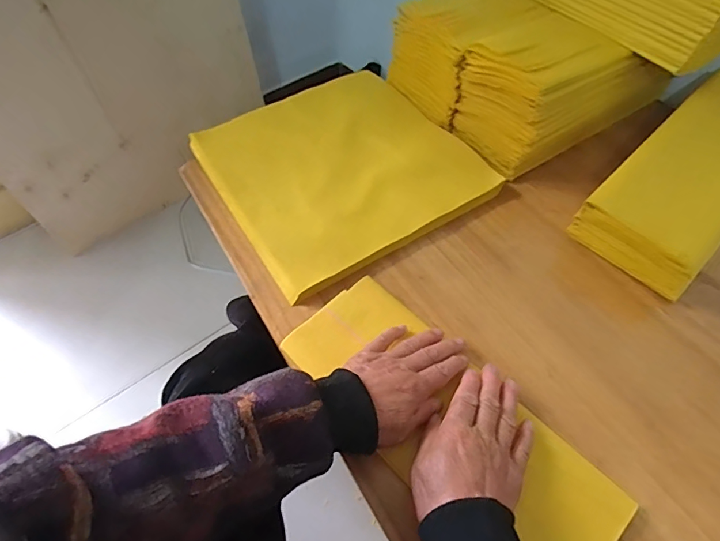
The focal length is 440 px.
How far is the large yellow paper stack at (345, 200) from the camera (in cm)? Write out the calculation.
Opposite edges: (262, 263), (473, 149)
True size ≈ 32.0 cm
Size in the image = √((473 - 262)² + (263 - 149)²) = 240 px
Depth = focal length · true size / size in the image = 440 · 32.0 / 240 = 58.7 cm
